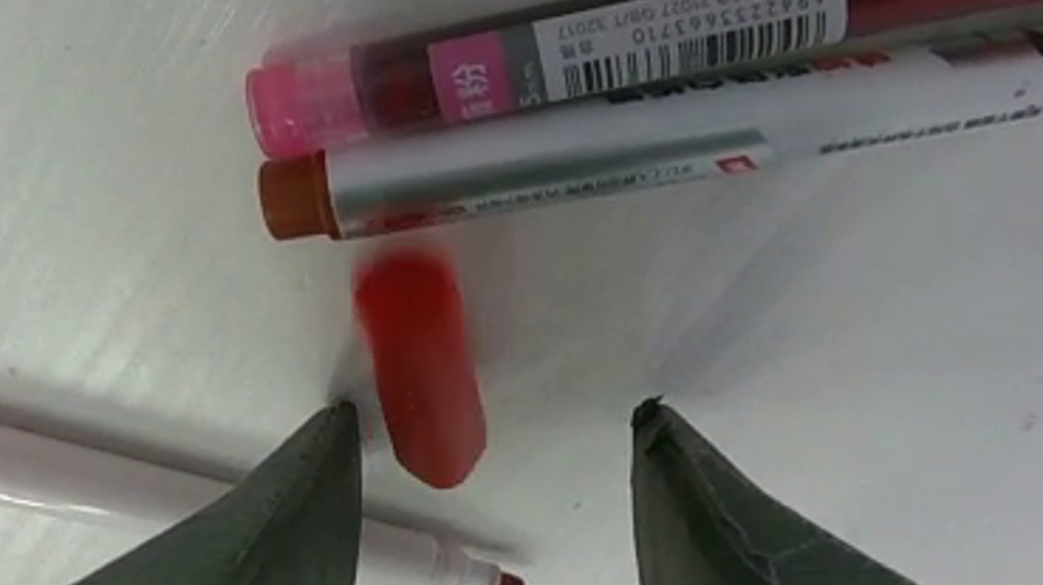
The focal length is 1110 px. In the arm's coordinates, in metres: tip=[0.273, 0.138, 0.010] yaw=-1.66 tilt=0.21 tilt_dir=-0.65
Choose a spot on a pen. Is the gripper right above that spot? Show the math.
Pen: at (764, 9)
Going straight down, the gripper lands at: (495, 419)
Offset right in the picture ≈ 0.026 m
Offset up in the picture ≈ 0.062 m
Picture right, in the arm's axes = (cos(yaw), sin(yaw)) = (cos(-1.66), sin(-1.66)) = (-0.089, -0.996)
Picture up, in the arm's axes = (-sin(yaw), cos(yaw)) = (0.996, -0.089)
Move = offset right · picture right + offset up · picture up = 0.026 · (-0.089, -0.996) + 0.062 · (0.996, -0.089) = (0.059, -0.031) m
New position = tip + move = (0.273, 0.138) + (0.059, -0.031) = (0.332, 0.107) m
Length of the move = √(0.059² + (-0.031)²) = 0.067 m
Lined up (within 0.02 m)? 0.067 ≥ 0.02, so no
